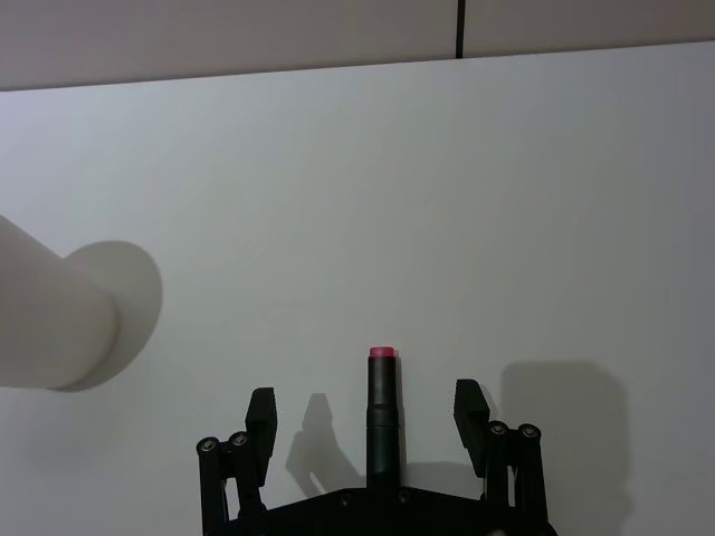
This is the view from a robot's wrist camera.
The white paper cup located at 50,324: less than 15 cm from camera? Reply YES or NO.
Answer: NO
Pick the farther one: the spot at 66,73 or the spot at 520,153.
Answer: the spot at 66,73
Is the spot at 94,281 more distant from the camera than 20 cm? Reply YES or NO.
Answer: YES
distance from camera to the spot at 228,470? No need to be exact.
Answer: 14 cm
